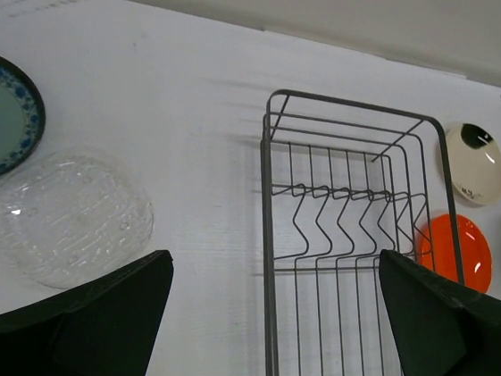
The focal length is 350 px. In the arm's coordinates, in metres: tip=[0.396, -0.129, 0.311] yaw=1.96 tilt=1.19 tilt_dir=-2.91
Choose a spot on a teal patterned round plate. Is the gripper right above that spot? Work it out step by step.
Teal patterned round plate: at (20, 104)
Where the gripper would land: (189, 294)
Gap right in the picture ≈ -0.195 m
Gap up in the picture ≈ 0.198 m
Picture right, in the arm's axes = (cos(yaw), sin(yaw)) = (cos(1.96), sin(1.96)) = (-0.379, 0.925)
Picture up, in the arm's axes = (-sin(yaw), cos(yaw)) = (-0.925, -0.379)
Move = gap right × picture right + gap up × picture up = -0.195 × (-0.379, 0.925) + 0.198 × (-0.925, -0.379) = (-0.109, -0.255) m
New position = tip + move = (0.396, -0.129) + (-0.109, -0.255) = (0.287, -0.384) m
Length of the move = √((-0.109)² + (-0.255)²) = 0.277 m
Lined up (within 0.02 m)? 0.277 ≥ 0.02, so no
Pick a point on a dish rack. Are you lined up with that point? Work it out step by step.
Dish rack: at (346, 192)
Where the gripper would land: (189, 294)
Gap right in the picture ≈ 0.217 m
Gap up in the picture ≈ 0.153 m
Picture right, in the arm's axes = (cos(yaw), sin(yaw)) = (cos(1.96), sin(1.96)) = (-0.379, 0.925)
Picture up, in the arm's axes = (-sin(yaw), cos(yaw)) = (-0.925, -0.379)
Move = gap right × picture right + gap up × picture up = 0.217 × (-0.379, 0.925) + 0.153 × (-0.925, -0.379) = (-0.224, 0.143) m
New position = tip + move = (0.396, -0.129) + (-0.224, 0.143) = (0.172, 0.014) m
Length of the move = √((-0.224)² + 0.143²) = 0.266 m
Lined up (within 0.02 m)? 0.266 ≥ 0.02, so no
